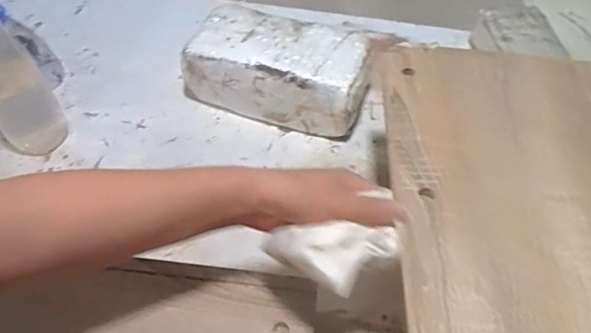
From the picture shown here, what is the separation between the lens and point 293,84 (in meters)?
0.640

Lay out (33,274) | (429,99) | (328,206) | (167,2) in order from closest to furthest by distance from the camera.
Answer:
(33,274)
(328,206)
(429,99)
(167,2)

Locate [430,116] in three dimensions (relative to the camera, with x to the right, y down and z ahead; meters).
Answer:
(0.133, -0.049, 0.489)

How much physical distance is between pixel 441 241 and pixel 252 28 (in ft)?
1.366

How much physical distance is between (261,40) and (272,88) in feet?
0.220

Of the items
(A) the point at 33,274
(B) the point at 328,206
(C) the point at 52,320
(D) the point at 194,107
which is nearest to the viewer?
(A) the point at 33,274

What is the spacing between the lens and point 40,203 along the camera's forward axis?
32.7 cm

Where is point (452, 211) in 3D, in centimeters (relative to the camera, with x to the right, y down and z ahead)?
(13.1, 3.7, 41.2)

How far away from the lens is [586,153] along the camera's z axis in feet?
1.519

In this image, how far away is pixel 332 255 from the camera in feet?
1.235

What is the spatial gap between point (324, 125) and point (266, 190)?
30.5 cm

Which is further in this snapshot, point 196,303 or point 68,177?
point 196,303

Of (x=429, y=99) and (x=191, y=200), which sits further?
(x=429, y=99)

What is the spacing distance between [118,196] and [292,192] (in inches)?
5.11

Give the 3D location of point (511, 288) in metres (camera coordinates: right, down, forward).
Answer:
(0.162, 0.092, 0.367)

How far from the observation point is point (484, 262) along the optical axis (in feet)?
1.250

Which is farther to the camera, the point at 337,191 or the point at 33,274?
the point at 337,191

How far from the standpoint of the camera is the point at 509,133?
474 mm

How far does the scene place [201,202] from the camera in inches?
14.71

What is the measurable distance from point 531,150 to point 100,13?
2.458ft

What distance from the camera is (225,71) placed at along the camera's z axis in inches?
26.08

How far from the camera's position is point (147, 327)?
448mm

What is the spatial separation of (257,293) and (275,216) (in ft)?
0.364
